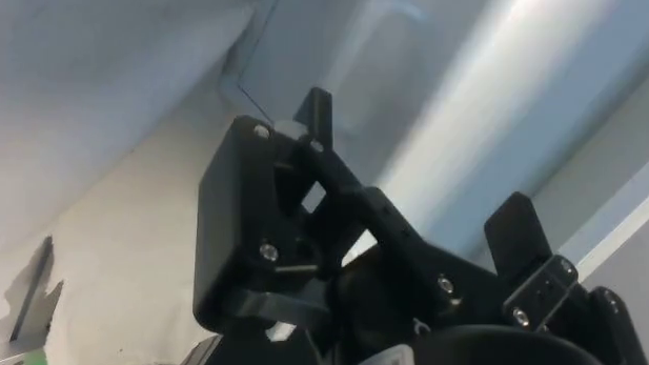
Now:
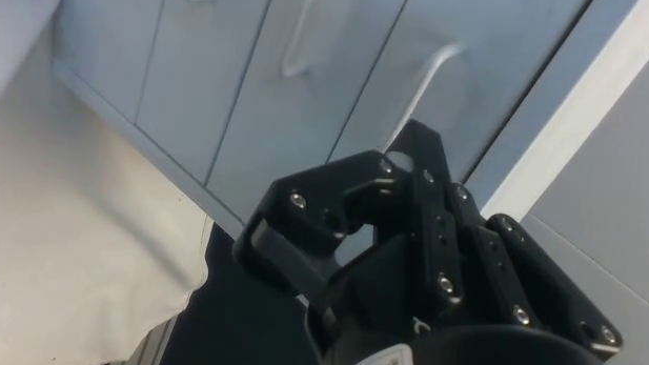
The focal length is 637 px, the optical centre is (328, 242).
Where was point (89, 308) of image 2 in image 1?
[165, 306]
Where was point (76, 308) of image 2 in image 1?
[156, 303]
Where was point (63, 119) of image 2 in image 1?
[210, 126]
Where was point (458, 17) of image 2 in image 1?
[613, 77]
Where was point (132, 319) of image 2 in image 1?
[192, 325]
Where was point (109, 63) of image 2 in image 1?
[276, 83]
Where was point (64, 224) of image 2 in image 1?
[177, 221]
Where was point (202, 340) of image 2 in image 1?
[238, 362]
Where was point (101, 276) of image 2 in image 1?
[184, 277]
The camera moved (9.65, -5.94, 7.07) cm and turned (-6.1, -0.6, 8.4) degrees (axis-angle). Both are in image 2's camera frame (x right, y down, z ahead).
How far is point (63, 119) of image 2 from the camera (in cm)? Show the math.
Match in image 1: (210, 126)
Lens distortion: small
Without the rotation = (210, 126) rotated by (6.1, 0.6, -8.4) degrees = (193, 73)
Parallax in x = 193 − 63 = 130 px
Pixels from centre = 193 − 328 = -135 px
Depth = (focal length × move right − pixels from centre × move ahead) / parallax = (637 × 9.65 − (-135) × 7.07) / 130 = (6147.05 − (-954.45)) / 130 = 7101.5 / 130 = 54.6 cm
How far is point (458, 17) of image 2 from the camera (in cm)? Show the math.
Match in image 1: (613, 77)
Lens distortion: small
Without the rotation = (613, 77) rotated by (6.1, 0.6, -8.4) degrees = (599, -41)
Parallax in x = 599 − 458 = 141 px
Pixels from centre = 599 − 328 = 271 px
Depth = (focal length × move right − pixels from centre × move ahead) / parallax = (637 × 9.65 − 271 × 7.07) / 141 = (6147.05 − 1915.97) / 141 = 4231.08 / 141 = 30.0 cm
